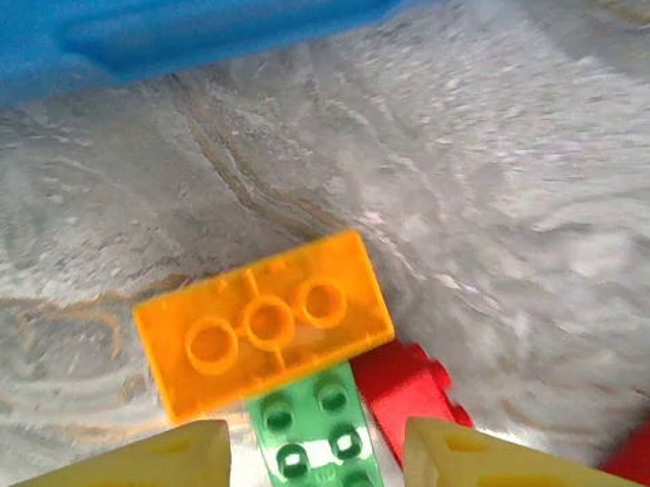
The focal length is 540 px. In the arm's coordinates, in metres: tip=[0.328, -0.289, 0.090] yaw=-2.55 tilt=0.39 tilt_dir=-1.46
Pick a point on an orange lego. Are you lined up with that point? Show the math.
Orange lego: at (269, 322)
Spot straight below the gripper: (280, 363)
Gap right in the picture ≈ -0.002 m
Gap up in the picture ≈ 0.010 m
Picture right, in the arm's axes = (cos(yaw), sin(yaw)) = (cos(-2.55), sin(-2.55)) = (-0.830, -0.558)
Picture up, in the arm's axes = (-sin(yaw), cos(yaw)) = (0.558, -0.830)
Move = gap right · picture right + gap up · picture up = -0.002 · (-0.830, -0.558) + 0.010 · (0.558, -0.830) = (0.007, -0.007) m
Goal = tip + move = (0.328, -0.289) + (0.007, -0.007) = (0.335, -0.296) m
Length of the move = √(0.007² + (-0.007)²) = 0.010 m
Lined up (within 0.02 m)? 0.010 < 0.02, so yes
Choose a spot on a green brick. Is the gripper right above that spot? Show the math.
Green brick: at (311, 430)
Spot straight below the gripper: (280, 363)
Gap right in the picture ≈ 0.010 m
Gap up in the picture ≈ -0.024 m
Picture right, in the arm's axes = (cos(yaw), sin(yaw)) = (cos(-2.55), sin(-2.55)) = (-0.830, -0.558)
Picture up, in the arm's axes = (-sin(yaw), cos(yaw)) = (0.558, -0.830)
Move = gap right · picture right + gap up · picture up = 0.010 · (-0.830, -0.558) + (-0.024) · (0.558, -0.830) = (-0.022, 0.014) m
Goal = tip + move = (0.328, -0.289) + (-0.022, 0.014) = (0.306, -0.275) m
Length of the move = √((-0.022)² + 0.014²) = 0.026 m
Lined up (within 0.02 m)? 0.026 ≥ 0.02, so no
